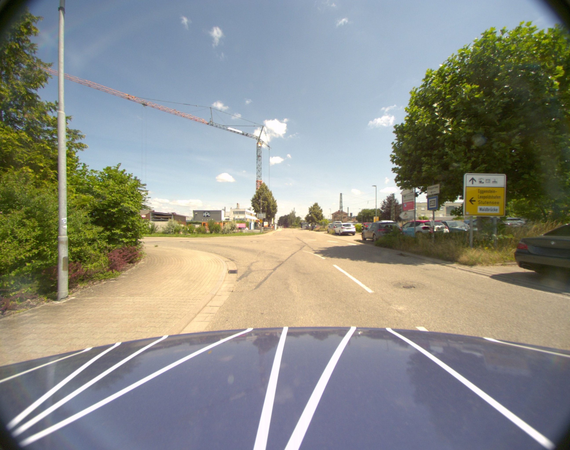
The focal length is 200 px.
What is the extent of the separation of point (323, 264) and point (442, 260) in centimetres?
442

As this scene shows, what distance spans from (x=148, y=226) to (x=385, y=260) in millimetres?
10507

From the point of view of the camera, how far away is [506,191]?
27.9 feet

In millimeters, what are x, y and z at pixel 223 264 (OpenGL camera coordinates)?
(-2580, -1545, -8212)

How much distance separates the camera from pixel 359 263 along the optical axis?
820 cm

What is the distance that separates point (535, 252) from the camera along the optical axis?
4.72 m

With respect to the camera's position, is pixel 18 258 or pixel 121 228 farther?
pixel 121 228

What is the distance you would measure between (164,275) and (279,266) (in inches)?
156

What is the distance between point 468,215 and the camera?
7.03 m

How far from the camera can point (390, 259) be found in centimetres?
877

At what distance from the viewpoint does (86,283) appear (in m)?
5.03

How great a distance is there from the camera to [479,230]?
9.04 m

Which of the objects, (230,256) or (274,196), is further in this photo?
(274,196)

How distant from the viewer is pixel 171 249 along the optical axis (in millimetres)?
13469

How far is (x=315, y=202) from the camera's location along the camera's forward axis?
7183 centimetres

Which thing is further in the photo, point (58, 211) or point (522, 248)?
point (522, 248)

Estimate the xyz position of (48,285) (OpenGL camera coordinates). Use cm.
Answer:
(-506, -125, -426)

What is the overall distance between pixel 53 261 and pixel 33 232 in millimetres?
851

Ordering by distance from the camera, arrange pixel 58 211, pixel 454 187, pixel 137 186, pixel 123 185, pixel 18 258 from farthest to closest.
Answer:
pixel 454 187 → pixel 137 186 → pixel 123 185 → pixel 58 211 → pixel 18 258

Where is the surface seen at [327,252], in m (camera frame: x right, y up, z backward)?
(2.34, -1.42, -11.35)

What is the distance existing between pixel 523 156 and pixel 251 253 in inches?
477

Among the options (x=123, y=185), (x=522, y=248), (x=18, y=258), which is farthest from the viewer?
(x=123, y=185)

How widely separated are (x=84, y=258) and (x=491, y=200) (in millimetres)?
13013
